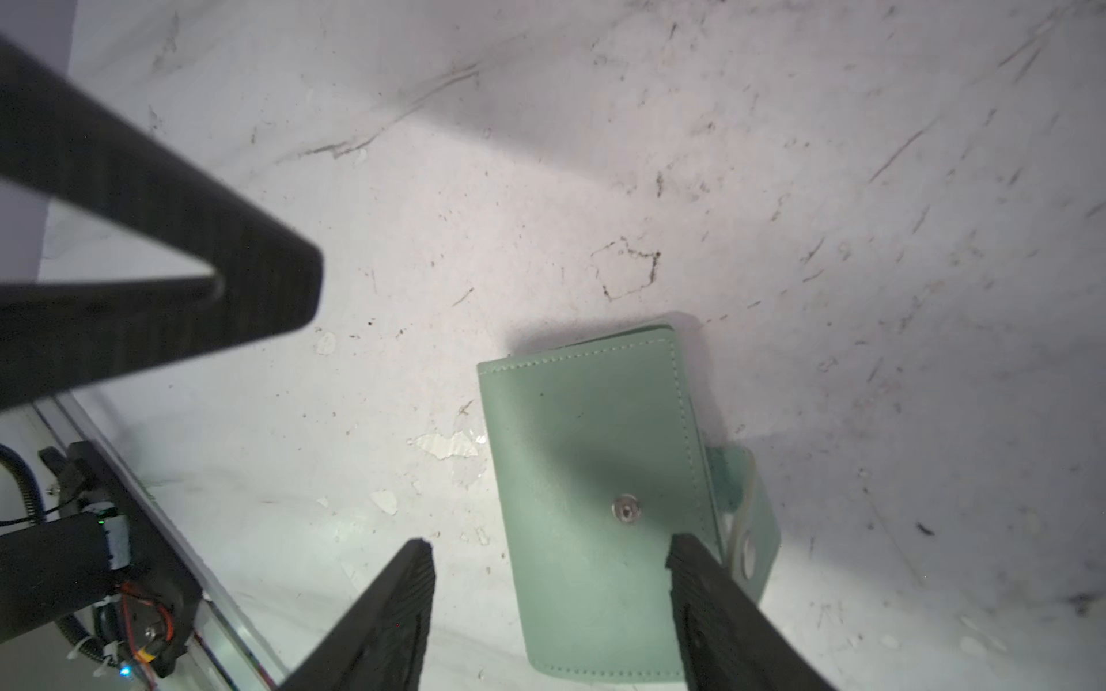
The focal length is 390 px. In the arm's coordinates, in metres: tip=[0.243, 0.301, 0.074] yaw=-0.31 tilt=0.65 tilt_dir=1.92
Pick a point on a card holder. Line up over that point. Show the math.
Card holder: at (586, 455)
Where the gripper would land: (591, 512)
Error right in the picture ≈ -0.001 m
Error up in the picture ≈ 0.016 m
Picture right, in the arm's axes = (cos(yaw), sin(yaw)) = (cos(-0.31), sin(-0.31)) = (0.952, -0.305)
Picture up, in the arm's axes = (-sin(yaw), cos(yaw)) = (0.305, 0.952)
Move = error right × picture right + error up × picture up = -0.001 × (0.952, -0.305) + 0.016 × (0.305, 0.952) = (0.004, 0.016) m
Goal = tip + move = (0.243, 0.301) + (0.004, 0.016) = (0.247, 0.317) m
Distance to move = √(0.004² + 0.016²) = 0.016 m
Lined up before moving (within 0.02 m)? 0.016 < 0.02, so yes
